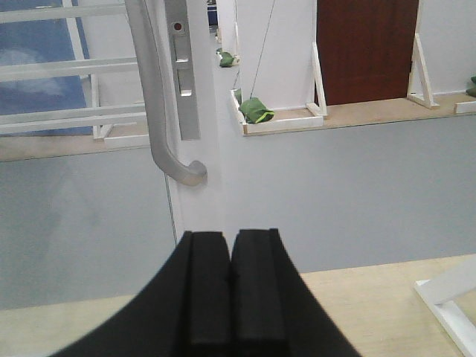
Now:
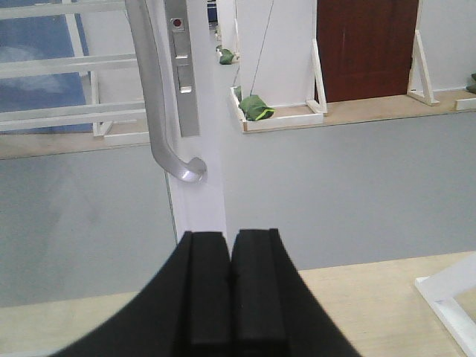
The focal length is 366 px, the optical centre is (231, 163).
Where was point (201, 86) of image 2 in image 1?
[202, 89]
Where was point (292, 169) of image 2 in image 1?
[292, 171]
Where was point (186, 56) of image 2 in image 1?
[186, 59]
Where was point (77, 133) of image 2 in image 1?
[78, 136]
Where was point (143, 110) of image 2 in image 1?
[144, 113]
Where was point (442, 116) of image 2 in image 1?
[442, 119]
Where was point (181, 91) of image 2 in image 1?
[182, 94]
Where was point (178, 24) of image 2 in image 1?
[179, 27]
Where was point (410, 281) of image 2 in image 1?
[410, 284]
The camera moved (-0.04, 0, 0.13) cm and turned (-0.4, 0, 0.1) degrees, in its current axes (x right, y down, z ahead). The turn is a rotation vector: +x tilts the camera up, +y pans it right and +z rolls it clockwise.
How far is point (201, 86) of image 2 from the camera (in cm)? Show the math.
Same point in image 1: (202, 89)
Lens distortion: small
Without the rotation = (202, 89) rotated by (0.4, 0, -0.1) degrees = (202, 86)
Disparity in x = 202 - 201 = 1 px, too small to triangulate
Depth by eye ≈ 48.5 cm
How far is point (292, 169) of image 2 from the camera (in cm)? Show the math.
Same point in image 1: (292, 171)
Lens distortion: small
Without the rotation = (292, 171) rotated by (0.4, 0, -0.1) degrees = (292, 168)
Disparity in y = 168 - 169 = -1 px, too small to triangulate
Depth by eye ≈ 240.3 cm
